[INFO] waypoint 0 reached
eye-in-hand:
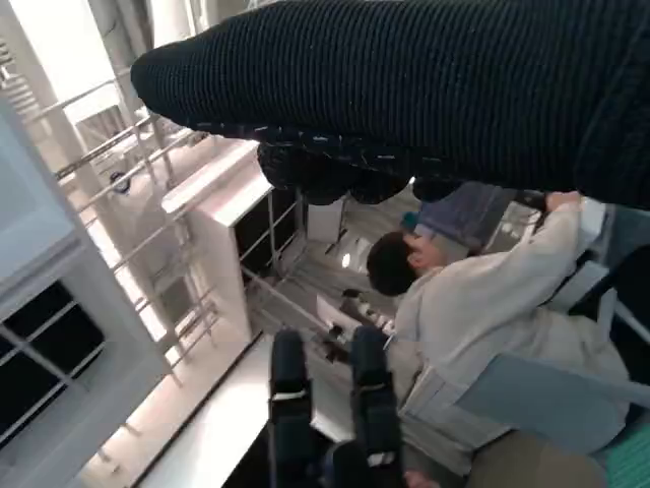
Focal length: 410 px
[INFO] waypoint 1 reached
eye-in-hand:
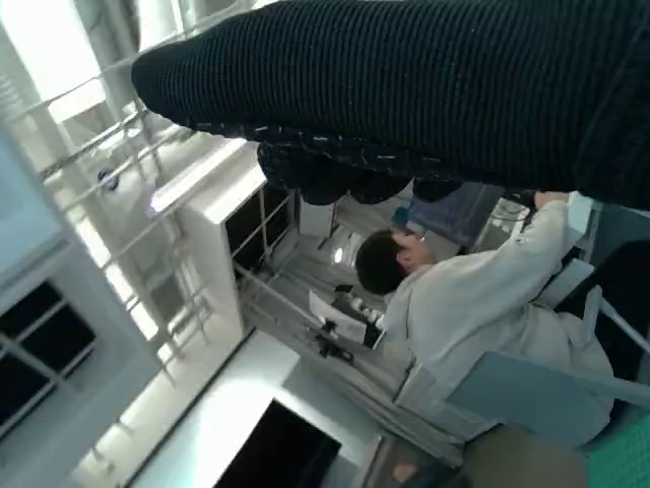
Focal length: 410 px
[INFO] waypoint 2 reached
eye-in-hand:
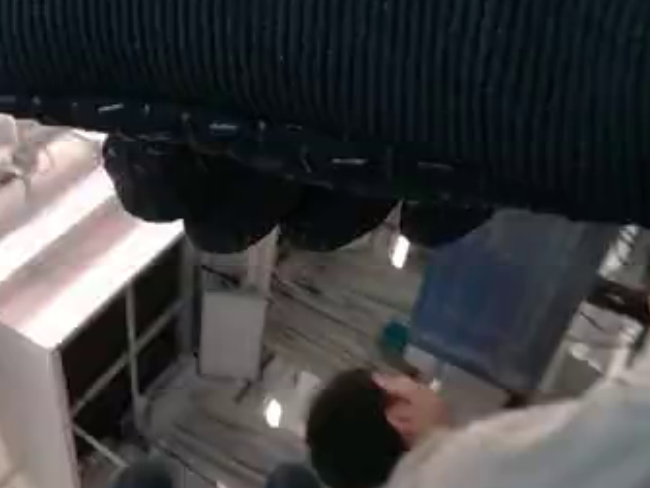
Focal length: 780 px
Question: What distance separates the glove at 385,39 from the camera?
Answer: 71 mm

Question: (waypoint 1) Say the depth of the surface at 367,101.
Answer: 66 mm

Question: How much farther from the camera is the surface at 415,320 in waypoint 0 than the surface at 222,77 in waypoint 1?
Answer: 979 mm

